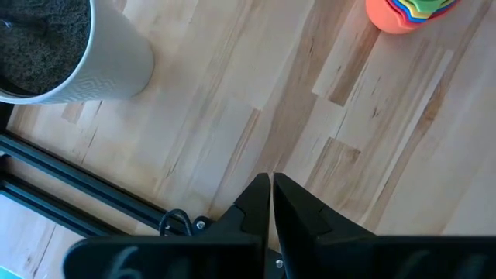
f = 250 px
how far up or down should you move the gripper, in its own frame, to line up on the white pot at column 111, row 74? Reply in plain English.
The end-effector-frame vertical offset from the gripper line to the white pot comes out to 3.4 centimetres up.

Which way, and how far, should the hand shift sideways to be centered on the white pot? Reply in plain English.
Relative to the jaws, the side-to-side position of the white pot is 14.2 centimetres to the left.

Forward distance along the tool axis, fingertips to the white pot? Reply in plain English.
Projected onto the approach axis, the distance from the fingertips to the white pot comes to 14.6 centimetres.

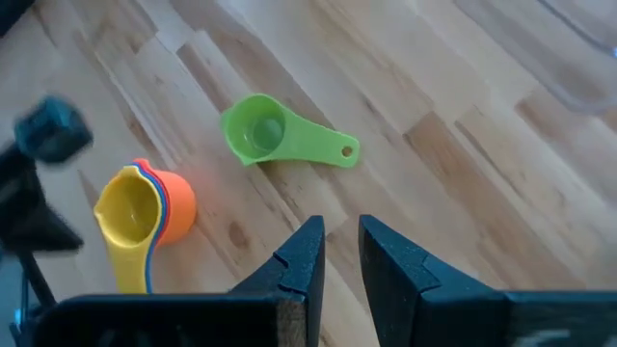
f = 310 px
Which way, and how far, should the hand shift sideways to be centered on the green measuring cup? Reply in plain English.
Relative to the jaws, the side-to-side position of the green measuring cup is 5.7 centimetres to the left.

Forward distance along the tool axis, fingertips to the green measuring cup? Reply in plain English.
Projected onto the approach axis, the distance from the fingertips to the green measuring cup comes to 23.0 centimetres.

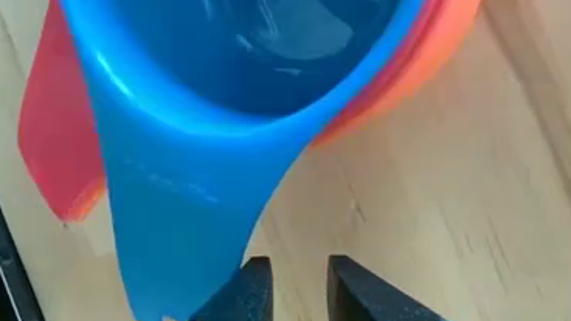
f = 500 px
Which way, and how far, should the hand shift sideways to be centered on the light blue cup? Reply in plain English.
Relative to the jaws, the side-to-side position of the light blue cup is 1.5 centimetres to the left.

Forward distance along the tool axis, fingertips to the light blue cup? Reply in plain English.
Projected onto the approach axis, the distance from the fingertips to the light blue cup comes to 4.1 centimetres.

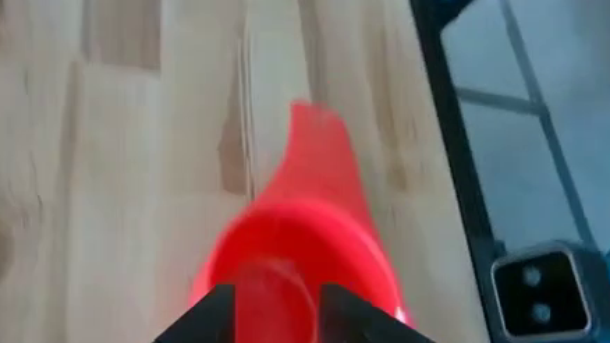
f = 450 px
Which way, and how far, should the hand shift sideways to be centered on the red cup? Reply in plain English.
Relative to the jaws, the side-to-side position of the red cup is 2.5 centimetres to the right.

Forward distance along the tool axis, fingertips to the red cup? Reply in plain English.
Projected onto the approach axis, the distance from the fingertips to the red cup comes to 5.7 centimetres.

